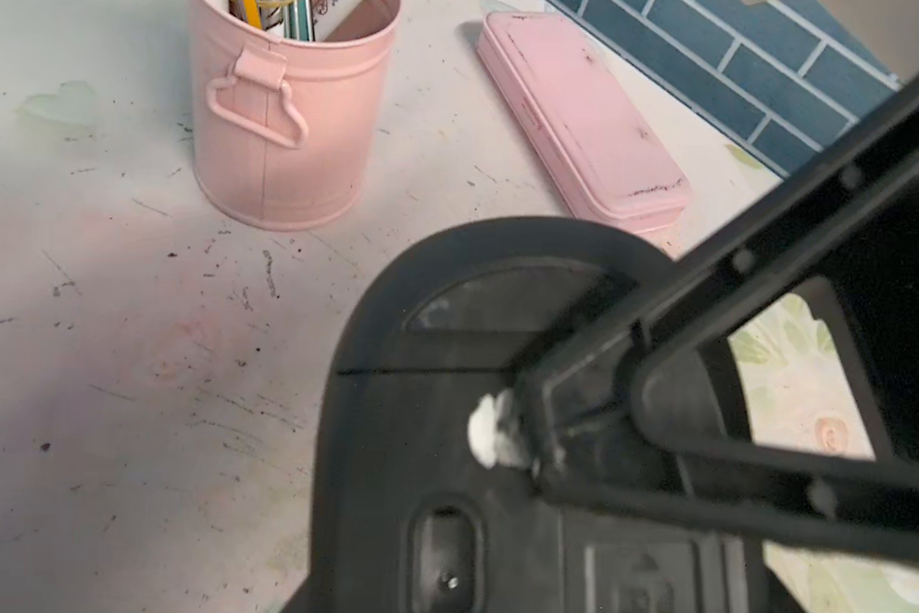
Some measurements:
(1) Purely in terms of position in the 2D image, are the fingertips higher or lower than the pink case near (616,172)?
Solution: In the 2D image, the fingertips appear lower than the pink case near (616,172).
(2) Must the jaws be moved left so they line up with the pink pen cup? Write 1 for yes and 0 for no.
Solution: 1
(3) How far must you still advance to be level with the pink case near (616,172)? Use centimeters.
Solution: Approximately 32.2 centimeters.
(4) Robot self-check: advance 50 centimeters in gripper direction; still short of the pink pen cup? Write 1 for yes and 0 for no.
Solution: 0
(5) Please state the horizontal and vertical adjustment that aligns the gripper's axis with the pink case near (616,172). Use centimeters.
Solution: You'd move 5.2 centimeters right and 7.3 centimeters down.
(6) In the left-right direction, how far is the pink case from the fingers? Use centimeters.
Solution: Estimate: 5.2 centimeters right.
